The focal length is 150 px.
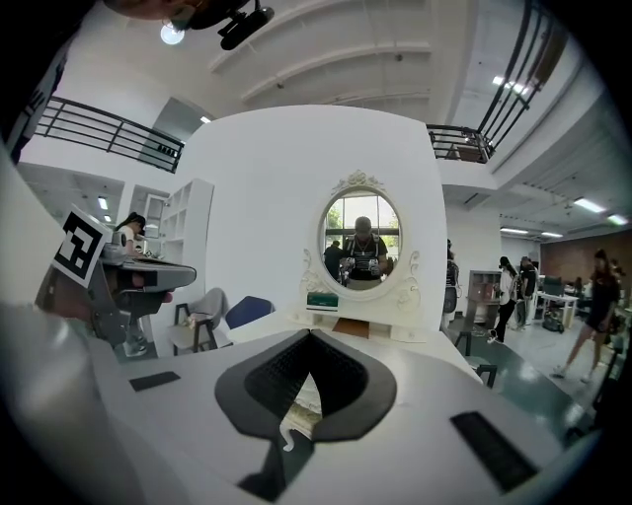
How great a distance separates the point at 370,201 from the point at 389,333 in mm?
667

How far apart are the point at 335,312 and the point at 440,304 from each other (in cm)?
54.4

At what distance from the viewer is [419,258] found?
2.108ft

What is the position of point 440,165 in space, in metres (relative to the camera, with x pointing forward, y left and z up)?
(1.665, -1.936, 1.382)

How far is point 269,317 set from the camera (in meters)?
0.820

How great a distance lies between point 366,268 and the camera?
752 mm

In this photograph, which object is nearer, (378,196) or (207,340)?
(378,196)

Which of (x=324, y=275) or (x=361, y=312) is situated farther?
(x=324, y=275)

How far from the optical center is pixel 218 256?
1.249 meters

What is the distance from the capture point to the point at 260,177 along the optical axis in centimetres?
105.9

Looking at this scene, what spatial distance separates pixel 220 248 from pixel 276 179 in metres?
0.802

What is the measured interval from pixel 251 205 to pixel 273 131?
0.699 meters

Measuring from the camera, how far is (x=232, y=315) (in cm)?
100.0

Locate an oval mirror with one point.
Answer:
(362, 243)

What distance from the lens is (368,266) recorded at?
0.747m

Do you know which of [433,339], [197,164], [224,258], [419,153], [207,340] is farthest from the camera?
[197,164]

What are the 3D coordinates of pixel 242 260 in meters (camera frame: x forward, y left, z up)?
(1.104, 0.563, -0.043)

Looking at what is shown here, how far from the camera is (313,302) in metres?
0.716

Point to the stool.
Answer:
(295, 406)
